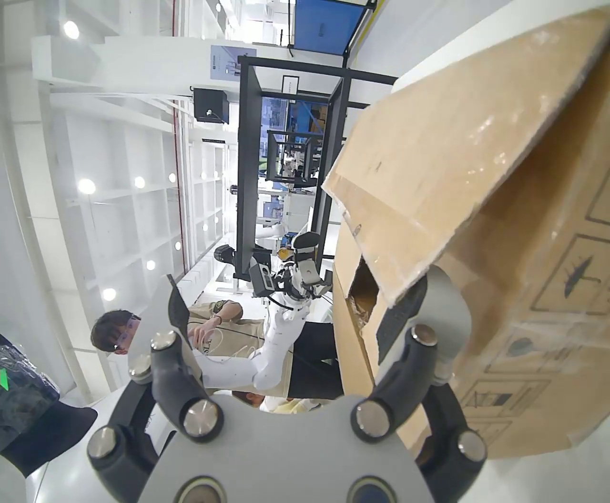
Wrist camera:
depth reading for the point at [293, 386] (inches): 37.9
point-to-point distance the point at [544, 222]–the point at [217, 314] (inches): 47.9
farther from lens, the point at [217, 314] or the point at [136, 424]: point at [217, 314]
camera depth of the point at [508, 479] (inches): 8.1
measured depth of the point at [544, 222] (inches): 3.4
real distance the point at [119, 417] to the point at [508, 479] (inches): 14.2
